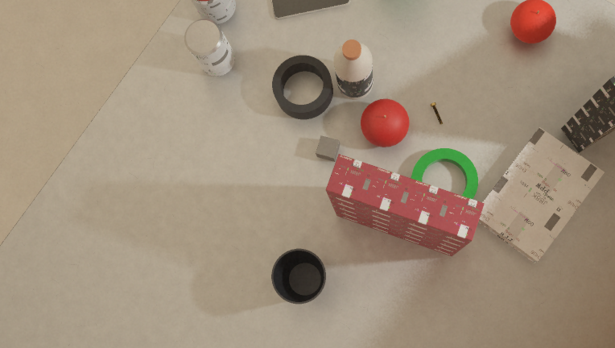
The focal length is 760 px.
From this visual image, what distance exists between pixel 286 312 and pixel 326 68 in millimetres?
428

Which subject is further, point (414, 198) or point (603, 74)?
point (603, 74)

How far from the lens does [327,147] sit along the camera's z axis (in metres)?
1.32

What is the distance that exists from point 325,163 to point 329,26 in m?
0.26

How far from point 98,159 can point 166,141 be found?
12.9 cm

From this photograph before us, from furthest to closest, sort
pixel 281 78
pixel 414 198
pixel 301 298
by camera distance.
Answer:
pixel 281 78 → pixel 301 298 → pixel 414 198

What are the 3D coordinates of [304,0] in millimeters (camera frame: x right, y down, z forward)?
(-5, -319, 1402)

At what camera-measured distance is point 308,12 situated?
1399mm

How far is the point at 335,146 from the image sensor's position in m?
1.32

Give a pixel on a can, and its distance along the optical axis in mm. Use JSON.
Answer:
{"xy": [209, 47], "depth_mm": 1282}

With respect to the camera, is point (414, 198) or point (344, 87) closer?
point (414, 198)

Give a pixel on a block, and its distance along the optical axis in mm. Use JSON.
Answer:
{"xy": [328, 148], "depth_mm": 1323}

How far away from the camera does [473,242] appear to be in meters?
1.30

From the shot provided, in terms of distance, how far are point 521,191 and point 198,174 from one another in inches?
22.13

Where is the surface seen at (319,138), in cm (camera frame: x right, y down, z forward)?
(2.2, -6.1, 132.7)

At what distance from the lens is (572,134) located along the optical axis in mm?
1289

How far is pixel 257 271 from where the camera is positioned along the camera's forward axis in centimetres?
132.9

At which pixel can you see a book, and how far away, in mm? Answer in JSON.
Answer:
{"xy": [538, 195], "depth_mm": 1275}

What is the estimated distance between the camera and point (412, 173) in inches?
51.60

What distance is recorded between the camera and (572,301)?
127.2 centimetres
